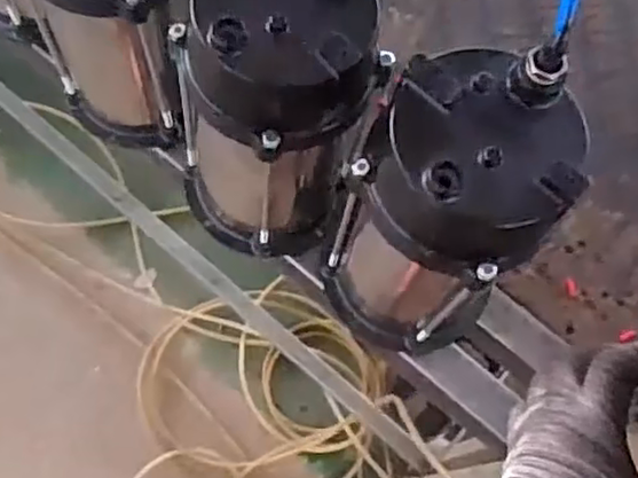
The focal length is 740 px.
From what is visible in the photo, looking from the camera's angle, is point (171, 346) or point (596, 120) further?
point (171, 346)

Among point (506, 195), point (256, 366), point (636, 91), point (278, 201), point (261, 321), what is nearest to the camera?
point (506, 195)

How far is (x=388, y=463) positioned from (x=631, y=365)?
3.124ft

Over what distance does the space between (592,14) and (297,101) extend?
1.312ft

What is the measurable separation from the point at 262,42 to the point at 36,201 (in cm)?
119.2

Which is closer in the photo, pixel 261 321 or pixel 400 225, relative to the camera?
pixel 400 225

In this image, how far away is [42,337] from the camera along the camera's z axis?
4.329 feet

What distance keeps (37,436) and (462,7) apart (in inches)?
39.02

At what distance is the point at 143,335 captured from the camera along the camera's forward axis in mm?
1380

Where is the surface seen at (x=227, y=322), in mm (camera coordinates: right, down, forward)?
(-171, 156, 1382)

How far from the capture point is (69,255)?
1.38 meters

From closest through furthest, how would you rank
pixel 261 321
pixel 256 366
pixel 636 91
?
pixel 636 91, pixel 261 321, pixel 256 366

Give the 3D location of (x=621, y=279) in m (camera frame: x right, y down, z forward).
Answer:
(0.262, 0.035, 0.646)

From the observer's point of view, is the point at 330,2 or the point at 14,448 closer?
the point at 330,2

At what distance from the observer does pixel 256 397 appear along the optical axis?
4.356 ft

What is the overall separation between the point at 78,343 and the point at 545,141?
1109 millimetres

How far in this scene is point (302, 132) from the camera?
457mm

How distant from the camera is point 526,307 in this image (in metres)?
0.64

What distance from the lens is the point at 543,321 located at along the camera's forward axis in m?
0.63

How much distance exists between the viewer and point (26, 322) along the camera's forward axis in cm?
131.6

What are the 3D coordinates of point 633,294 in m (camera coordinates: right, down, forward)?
(0.270, 0.047, 0.641)

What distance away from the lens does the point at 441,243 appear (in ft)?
1.43

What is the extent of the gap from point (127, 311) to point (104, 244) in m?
0.14
